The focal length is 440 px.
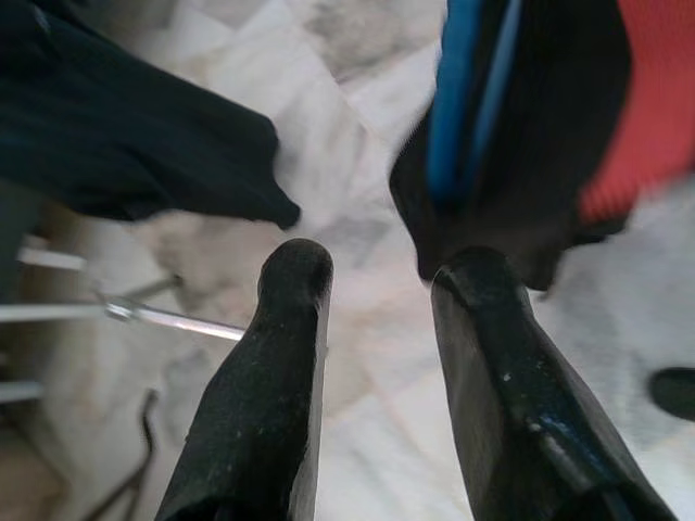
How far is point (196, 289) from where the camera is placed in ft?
3.061

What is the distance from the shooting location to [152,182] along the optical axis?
49.4cm

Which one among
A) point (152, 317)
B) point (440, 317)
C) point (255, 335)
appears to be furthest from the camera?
point (152, 317)

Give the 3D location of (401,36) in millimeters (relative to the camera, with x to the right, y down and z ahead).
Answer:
(93, -413, 798)

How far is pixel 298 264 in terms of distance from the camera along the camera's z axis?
90 millimetres

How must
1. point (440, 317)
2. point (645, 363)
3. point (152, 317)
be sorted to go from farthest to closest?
point (152, 317) > point (645, 363) > point (440, 317)

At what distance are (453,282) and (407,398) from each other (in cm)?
62.7

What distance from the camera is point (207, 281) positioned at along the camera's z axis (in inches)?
36.11

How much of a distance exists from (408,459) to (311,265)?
64.6 cm

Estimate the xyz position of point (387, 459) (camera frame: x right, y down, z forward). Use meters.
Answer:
(0.056, 0.310, 0.673)

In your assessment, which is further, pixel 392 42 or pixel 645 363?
pixel 392 42

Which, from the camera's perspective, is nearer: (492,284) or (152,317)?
(492,284)

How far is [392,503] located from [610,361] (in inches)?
14.77

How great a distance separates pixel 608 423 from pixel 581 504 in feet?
0.038

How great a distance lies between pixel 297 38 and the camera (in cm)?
90.5

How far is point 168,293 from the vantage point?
97.8 centimetres

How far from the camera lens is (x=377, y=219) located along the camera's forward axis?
76.1 cm

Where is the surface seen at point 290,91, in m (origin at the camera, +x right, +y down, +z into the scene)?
(-0.125, -0.348, 0.896)

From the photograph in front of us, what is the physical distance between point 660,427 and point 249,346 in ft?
2.031

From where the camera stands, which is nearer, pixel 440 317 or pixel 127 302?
pixel 440 317

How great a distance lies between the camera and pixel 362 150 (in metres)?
0.802

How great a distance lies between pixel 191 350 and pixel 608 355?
0.759 m

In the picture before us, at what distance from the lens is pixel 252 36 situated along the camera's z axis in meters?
0.963
